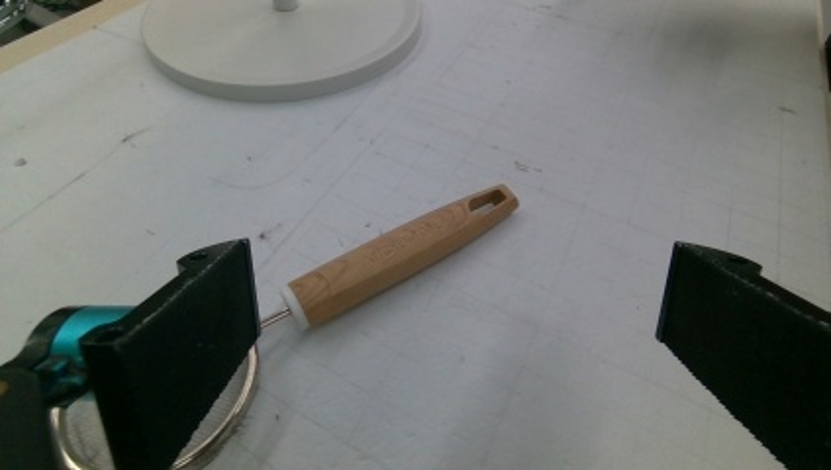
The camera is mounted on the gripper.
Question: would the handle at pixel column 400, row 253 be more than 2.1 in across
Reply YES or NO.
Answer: NO.

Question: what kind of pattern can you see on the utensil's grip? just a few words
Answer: wood grain

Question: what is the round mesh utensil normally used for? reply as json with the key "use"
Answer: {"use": "straining or sifting food"}

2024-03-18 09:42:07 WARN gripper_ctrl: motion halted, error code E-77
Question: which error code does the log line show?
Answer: the log line shows error code E-77.

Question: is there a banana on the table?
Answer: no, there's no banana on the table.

